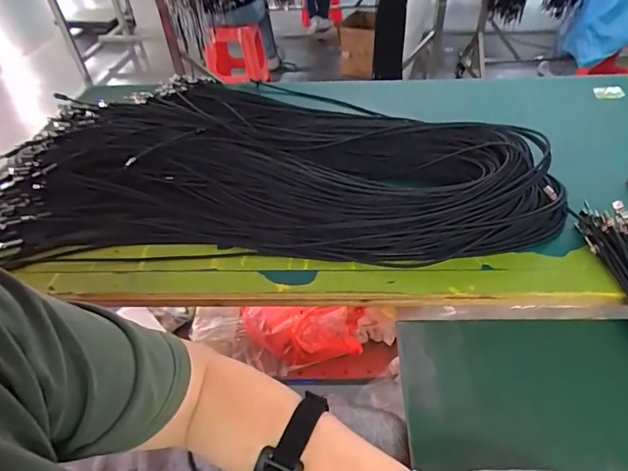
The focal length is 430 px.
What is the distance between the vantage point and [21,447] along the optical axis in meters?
0.220

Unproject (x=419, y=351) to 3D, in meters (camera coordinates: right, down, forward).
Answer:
(0.112, 0.123, 0.444)

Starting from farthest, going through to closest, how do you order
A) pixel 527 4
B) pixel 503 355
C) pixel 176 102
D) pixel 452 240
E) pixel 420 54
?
pixel 527 4, pixel 420 54, pixel 176 102, pixel 452 240, pixel 503 355

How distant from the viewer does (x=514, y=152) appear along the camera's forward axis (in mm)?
516

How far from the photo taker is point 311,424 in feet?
1.136

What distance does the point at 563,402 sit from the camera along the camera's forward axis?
38.6 cm

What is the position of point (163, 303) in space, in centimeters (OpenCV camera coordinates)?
(-17.1, 7.8, 50.4)

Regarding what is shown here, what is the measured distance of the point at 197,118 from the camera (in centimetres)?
69.7

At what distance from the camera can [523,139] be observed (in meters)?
0.536

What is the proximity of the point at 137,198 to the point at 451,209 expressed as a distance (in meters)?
0.417

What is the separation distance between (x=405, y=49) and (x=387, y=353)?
172.3 centimetres

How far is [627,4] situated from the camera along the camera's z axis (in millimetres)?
1898

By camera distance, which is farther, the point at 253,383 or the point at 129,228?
the point at 129,228

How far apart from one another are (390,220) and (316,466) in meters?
0.281

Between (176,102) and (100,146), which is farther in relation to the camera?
(176,102)

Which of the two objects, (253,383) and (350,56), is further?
(350,56)

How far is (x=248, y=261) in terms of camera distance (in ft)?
1.736

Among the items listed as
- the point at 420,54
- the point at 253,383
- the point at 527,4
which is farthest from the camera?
the point at 527,4

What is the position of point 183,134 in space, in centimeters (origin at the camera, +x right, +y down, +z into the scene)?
(-19.4, -15.2, 65.5)

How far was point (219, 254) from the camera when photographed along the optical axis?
0.541m

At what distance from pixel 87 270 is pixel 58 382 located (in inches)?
12.46

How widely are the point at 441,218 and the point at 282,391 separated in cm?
26.3

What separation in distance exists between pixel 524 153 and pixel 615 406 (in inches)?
11.59
